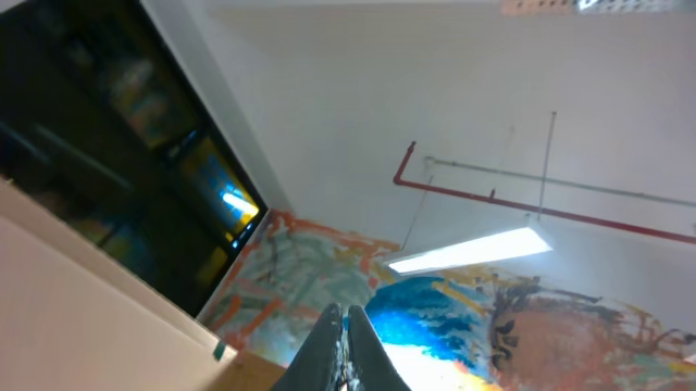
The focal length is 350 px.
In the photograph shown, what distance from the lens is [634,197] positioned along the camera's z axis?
1.954m

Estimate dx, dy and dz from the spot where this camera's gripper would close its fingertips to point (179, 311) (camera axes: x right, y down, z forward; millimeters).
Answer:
(-375, 223, 685)

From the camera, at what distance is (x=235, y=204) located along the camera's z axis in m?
3.143

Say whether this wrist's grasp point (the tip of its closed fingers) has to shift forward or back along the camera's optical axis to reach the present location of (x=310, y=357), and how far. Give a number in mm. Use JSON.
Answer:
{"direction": "back", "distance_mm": 32}

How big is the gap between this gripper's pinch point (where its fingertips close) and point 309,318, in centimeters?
267.6

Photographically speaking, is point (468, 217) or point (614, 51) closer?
point (614, 51)

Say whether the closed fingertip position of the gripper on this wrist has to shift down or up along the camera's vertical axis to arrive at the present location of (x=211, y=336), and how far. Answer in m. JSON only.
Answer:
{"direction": "down", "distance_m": 0.328}

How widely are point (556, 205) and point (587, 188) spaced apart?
221 millimetres

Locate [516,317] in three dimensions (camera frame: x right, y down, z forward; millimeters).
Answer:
(1079, 785, 2262)

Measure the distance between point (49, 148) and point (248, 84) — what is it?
1.147 m

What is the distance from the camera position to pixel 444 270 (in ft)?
8.500

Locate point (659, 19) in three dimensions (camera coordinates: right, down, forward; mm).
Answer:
(1177, -672, 1325)

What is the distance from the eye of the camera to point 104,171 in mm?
2137

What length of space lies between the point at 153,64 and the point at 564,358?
312.0 centimetres

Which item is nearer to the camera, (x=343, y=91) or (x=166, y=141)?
(x=343, y=91)

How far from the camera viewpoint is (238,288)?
294.0cm

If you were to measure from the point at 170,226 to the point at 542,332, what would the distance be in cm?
263.7

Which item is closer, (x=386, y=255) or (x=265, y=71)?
(x=265, y=71)

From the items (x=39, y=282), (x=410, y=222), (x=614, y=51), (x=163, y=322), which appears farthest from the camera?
(x=410, y=222)

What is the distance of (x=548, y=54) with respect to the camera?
156.8 cm

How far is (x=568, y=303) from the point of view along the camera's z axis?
222.3 centimetres

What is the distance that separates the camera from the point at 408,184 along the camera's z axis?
2.197 m

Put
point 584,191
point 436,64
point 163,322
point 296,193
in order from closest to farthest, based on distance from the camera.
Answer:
point 163,322 < point 436,64 < point 584,191 < point 296,193

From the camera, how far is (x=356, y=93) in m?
2.084

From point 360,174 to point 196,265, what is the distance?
1.544m

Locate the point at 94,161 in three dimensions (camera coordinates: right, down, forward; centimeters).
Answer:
(-151.3, -20.8, 207.3)

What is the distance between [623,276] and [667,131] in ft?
3.124
